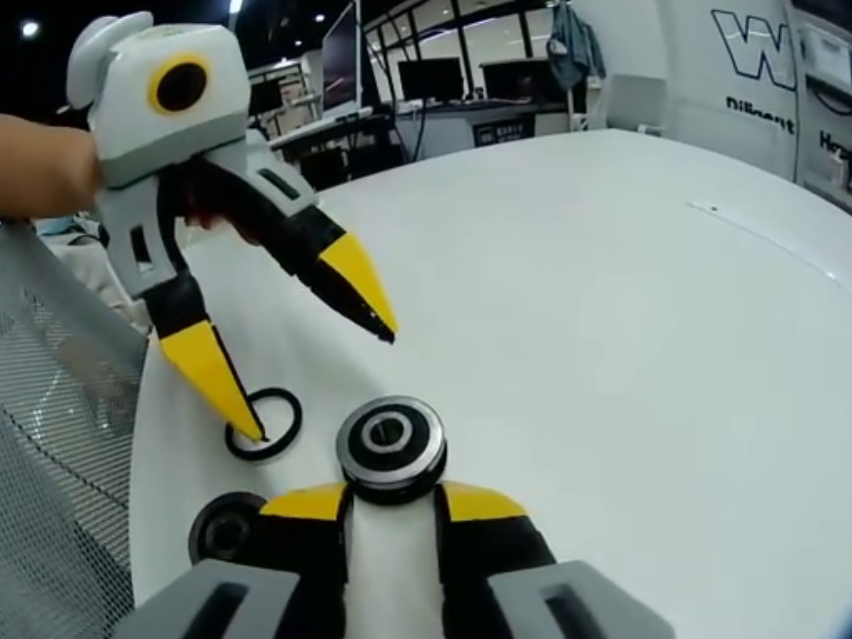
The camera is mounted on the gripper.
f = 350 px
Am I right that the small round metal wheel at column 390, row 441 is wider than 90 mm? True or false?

False

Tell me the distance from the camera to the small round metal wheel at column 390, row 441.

Estimated at 126 mm.

